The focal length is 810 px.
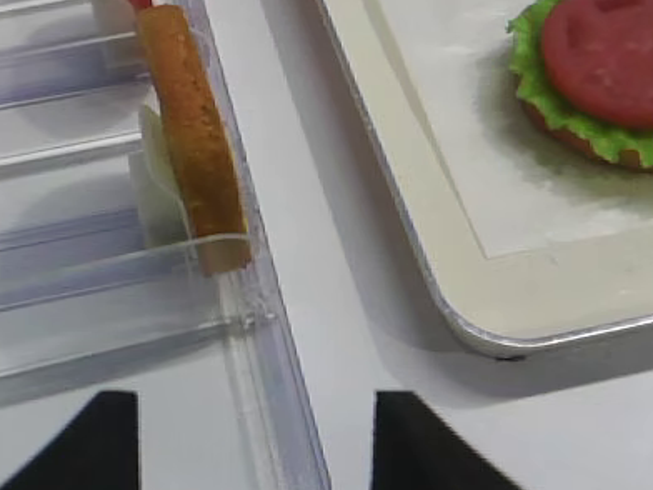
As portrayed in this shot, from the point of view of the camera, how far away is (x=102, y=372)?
13.19 inches

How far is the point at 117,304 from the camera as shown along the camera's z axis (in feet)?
1.155

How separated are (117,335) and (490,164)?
0.190 metres

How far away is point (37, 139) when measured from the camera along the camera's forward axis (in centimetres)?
40.6

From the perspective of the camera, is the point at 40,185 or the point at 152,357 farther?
the point at 40,185

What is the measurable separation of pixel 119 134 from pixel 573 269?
0.744ft

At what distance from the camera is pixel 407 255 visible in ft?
1.218

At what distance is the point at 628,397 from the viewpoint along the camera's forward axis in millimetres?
337

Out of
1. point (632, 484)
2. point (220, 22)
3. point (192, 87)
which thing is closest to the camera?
point (192, 87)

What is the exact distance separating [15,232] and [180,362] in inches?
4.20

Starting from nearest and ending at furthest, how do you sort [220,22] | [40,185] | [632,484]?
[632,484]
[40,185]
[220,22]

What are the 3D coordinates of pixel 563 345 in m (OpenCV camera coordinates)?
(0.090, 0.039, 0.321)

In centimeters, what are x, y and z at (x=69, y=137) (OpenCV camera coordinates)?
(-13.1, -5.5, 40.7)

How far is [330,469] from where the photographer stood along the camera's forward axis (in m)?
0.315

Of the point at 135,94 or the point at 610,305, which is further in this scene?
the point at 135,94

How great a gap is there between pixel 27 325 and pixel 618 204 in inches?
10.54

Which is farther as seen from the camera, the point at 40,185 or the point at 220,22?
the point at 220,22

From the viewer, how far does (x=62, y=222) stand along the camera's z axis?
1.236 ft

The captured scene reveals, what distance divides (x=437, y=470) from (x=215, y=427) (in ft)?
0.788

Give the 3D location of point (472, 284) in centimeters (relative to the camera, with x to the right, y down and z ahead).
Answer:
(6.0, 1.6, 34.6)

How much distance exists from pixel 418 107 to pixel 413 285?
9.9 centimetres

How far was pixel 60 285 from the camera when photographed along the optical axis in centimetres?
35.4

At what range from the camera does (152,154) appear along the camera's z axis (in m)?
0.309
